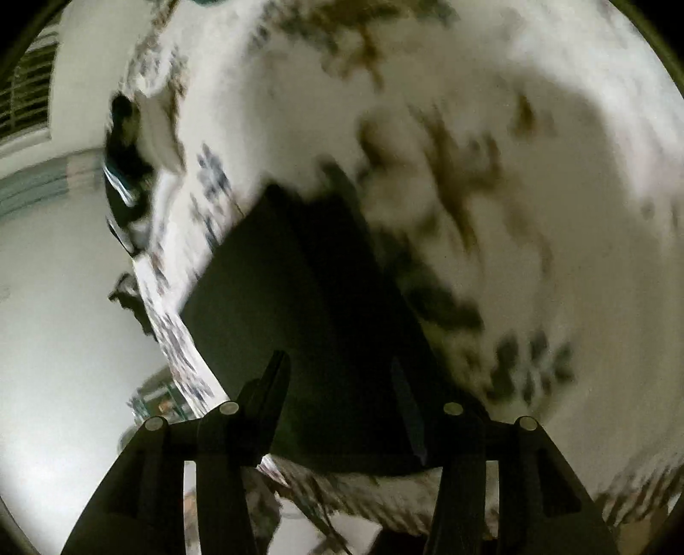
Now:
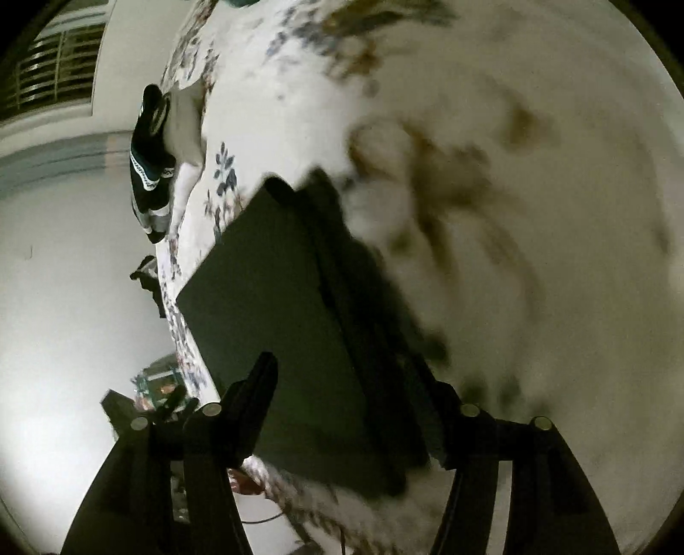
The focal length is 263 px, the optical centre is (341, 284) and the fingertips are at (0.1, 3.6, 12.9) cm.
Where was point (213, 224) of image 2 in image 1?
[204, 229]
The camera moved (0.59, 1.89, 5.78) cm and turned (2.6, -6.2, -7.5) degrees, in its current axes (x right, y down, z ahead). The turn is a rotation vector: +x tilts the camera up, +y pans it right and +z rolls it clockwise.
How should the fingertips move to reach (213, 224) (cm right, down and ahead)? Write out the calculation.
Same point in image 1: (204, 229)
Lens distortion: too large to triangulate
Depth ≈ 30.1 cm
Right of the camera ≈ -16.3 cm
Down from the camera ≈ -7.7 cm
From the fingertips = (right, down, depth) − fingertips = (-16.3, -7.7, 30.1) − (0.1, 3.6, 12.9) = (-16.4, -11.3, 17.2) cm
Between the fingers? no
